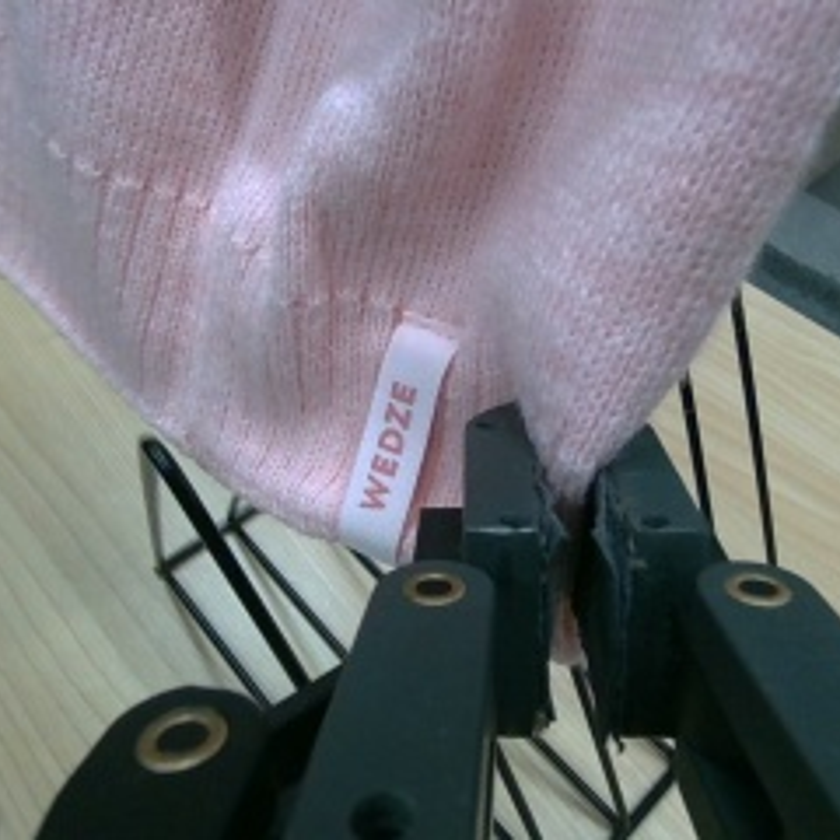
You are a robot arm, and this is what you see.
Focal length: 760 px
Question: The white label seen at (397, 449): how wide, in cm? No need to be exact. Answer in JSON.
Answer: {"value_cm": 1}

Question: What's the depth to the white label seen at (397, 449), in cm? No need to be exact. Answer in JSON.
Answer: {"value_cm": 13}

